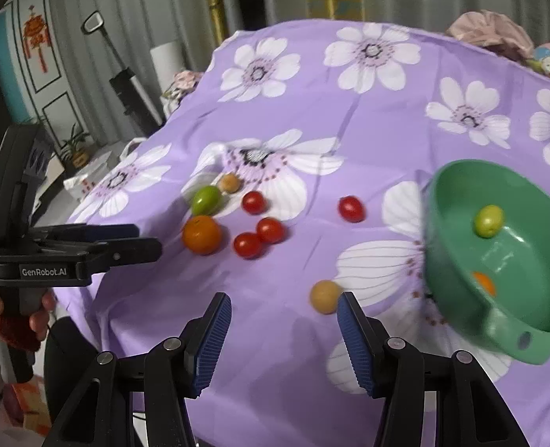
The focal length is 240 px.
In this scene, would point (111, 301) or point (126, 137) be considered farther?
point (126, 137)

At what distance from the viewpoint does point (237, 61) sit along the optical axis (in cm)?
62.0

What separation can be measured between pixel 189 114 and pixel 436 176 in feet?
2.056

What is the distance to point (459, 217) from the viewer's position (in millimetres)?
222

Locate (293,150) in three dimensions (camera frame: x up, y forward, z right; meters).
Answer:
(0.116, 0.372, 0.029)

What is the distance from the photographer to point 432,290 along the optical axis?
16.4 cm

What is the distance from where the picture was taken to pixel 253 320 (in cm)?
19.3

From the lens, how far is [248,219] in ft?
0.939

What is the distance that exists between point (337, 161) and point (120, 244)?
0.833 ft

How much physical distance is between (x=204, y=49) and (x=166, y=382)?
144.0 cm

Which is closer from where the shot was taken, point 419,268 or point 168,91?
point 419,268

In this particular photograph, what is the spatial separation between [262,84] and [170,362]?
2.325ft

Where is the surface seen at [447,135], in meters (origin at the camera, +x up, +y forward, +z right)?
(0.178, 0.364, 0.334)

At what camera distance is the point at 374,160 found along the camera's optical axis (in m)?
0.324

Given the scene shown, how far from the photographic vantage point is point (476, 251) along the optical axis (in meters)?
0.197

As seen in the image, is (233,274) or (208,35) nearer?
(233,274)

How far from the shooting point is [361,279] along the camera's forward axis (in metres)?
0.202
